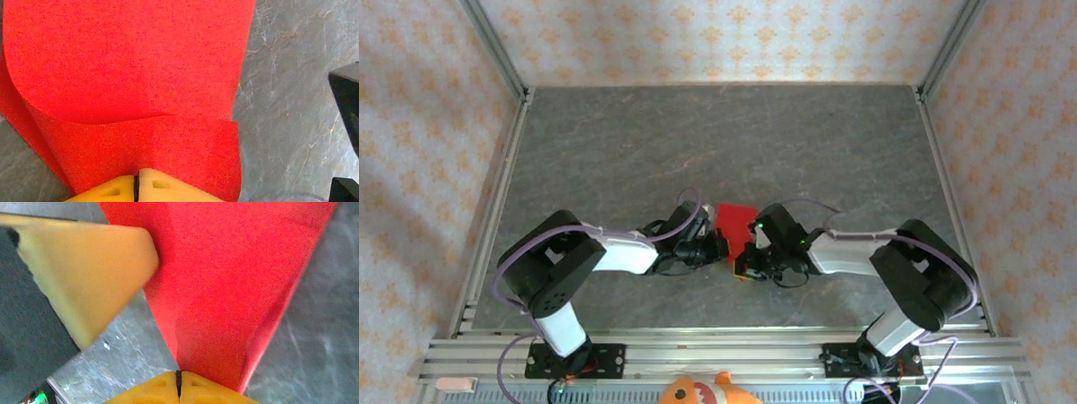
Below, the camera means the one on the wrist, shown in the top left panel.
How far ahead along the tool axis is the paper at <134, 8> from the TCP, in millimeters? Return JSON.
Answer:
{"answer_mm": 16}
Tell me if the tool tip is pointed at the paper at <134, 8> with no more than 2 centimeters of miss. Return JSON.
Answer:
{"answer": false}
